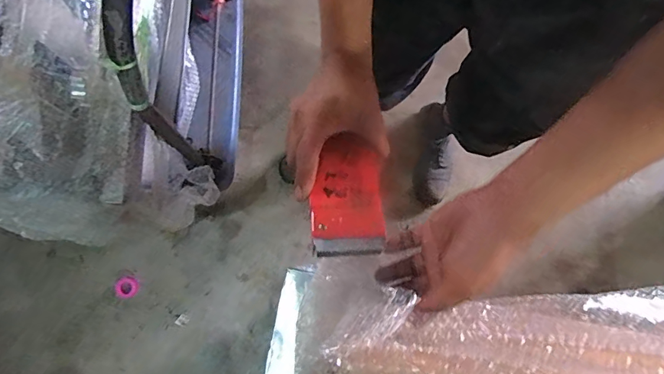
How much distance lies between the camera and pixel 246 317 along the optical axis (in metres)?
1.178

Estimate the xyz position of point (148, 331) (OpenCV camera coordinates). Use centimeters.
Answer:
(-49.1, 38.5, 114.9)

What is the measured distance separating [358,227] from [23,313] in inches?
46.31

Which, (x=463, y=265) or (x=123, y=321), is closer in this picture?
(x=463, y=265)

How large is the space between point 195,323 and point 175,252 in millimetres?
202

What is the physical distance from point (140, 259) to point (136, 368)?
0.283 metres

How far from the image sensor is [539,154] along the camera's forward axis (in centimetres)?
35.0

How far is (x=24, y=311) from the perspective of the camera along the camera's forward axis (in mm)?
1150

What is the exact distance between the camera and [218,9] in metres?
1.082

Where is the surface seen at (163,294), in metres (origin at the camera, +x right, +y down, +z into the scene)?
(-0.458, 0.294, 1.169)

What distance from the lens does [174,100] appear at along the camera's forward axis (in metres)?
0.828

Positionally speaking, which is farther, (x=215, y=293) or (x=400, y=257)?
(x=215, y=293)

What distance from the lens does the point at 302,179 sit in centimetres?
40.3

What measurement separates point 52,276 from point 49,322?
12.0cm

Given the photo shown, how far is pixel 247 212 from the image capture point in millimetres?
1229

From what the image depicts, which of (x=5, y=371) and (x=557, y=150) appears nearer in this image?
(x=557, y=150)

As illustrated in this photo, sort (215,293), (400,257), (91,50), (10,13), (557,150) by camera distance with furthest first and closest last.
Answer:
1. (215,293)
2. (91,50)
3. (10,13)
4. (400,257)
5. (557,150)

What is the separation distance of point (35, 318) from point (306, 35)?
1093 mm

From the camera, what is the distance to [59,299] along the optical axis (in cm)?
115.3

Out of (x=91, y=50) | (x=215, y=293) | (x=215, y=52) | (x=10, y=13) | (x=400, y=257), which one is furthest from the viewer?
(x=215, y=293)

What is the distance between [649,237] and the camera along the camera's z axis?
4.225ft

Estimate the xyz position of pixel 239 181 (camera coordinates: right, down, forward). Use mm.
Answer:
(-266, -16, 1236)

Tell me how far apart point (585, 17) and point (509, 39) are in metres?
0.099
